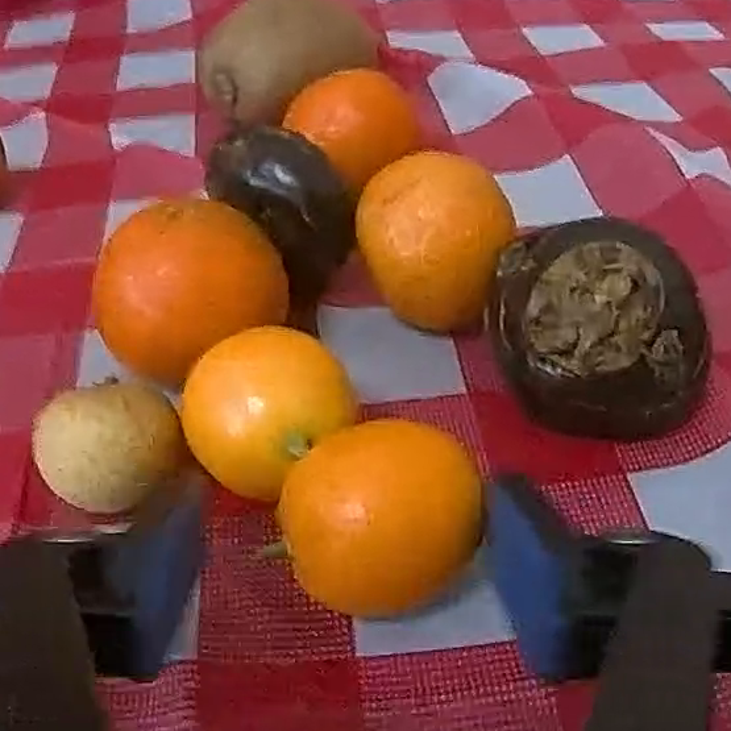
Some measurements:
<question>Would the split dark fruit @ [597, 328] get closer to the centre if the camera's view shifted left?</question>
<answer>no</answer>
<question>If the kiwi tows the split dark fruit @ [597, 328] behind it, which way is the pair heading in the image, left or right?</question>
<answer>left</answer>
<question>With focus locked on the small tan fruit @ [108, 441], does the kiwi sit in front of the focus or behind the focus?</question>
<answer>behind the focus</answer>
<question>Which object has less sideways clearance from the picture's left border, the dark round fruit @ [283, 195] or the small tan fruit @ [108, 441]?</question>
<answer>the small tan fruit</answer>
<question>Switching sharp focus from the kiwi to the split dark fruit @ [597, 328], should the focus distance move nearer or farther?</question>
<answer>nearer</answer>
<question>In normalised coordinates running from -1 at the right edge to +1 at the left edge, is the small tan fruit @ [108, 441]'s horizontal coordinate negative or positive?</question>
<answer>positive</answer>
